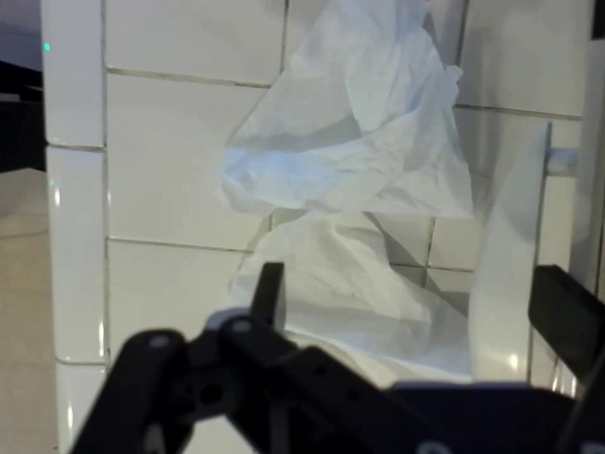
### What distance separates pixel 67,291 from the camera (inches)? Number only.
13.2

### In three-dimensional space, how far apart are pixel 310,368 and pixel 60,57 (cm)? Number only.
29.1

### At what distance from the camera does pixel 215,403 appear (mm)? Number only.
115

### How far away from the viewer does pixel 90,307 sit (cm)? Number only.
33.8

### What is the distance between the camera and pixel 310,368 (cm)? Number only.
9.2

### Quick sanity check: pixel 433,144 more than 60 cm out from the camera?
no

